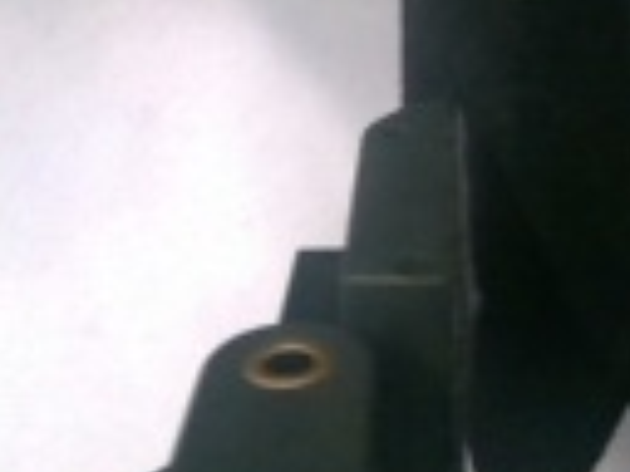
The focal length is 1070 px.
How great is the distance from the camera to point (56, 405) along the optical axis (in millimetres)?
168

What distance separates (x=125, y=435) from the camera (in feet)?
0.53

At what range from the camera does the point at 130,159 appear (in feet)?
0.61

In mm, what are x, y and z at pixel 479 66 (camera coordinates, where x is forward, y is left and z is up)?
(94, -15, 15)

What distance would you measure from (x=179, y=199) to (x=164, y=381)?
0.103ft

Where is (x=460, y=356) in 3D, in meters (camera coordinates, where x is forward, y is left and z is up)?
(0.074, -0.010, -0.008)

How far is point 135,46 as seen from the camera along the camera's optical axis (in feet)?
0.66

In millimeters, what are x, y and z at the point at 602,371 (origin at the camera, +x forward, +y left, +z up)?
(77, -21, -10)

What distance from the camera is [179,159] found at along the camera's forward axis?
0.603 feet

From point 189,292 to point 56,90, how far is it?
5.5 centimetres

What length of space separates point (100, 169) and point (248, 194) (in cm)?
2.9

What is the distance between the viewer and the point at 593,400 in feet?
0.26

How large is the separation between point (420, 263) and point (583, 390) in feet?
0.05

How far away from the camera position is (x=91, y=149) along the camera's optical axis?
0.19 metres

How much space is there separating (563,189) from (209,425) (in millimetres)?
34

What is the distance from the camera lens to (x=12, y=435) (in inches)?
6.63

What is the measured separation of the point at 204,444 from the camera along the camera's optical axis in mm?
63

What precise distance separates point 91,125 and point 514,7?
120 millimetres
